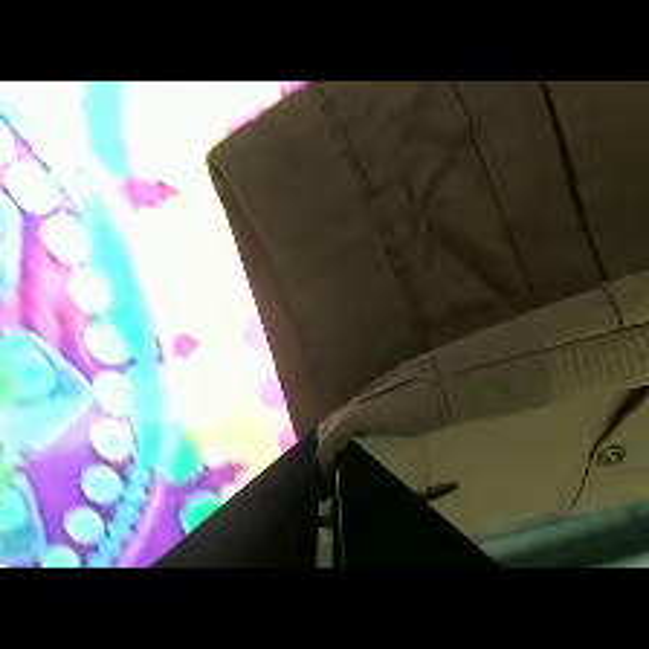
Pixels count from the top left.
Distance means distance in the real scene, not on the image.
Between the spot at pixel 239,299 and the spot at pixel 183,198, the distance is 4.2 centimeters.
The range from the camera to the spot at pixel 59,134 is 23.2 centimeters.
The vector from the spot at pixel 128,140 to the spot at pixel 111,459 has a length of 12.5 centimeters.
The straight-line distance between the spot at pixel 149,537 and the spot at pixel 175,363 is 8.1 centimeters.
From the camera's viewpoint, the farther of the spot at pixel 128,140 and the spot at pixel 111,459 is the spot at pixel 111,459.
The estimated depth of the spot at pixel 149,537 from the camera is 29.3 centimeters.
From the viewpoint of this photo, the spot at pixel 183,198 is 24.4 centimeters away.
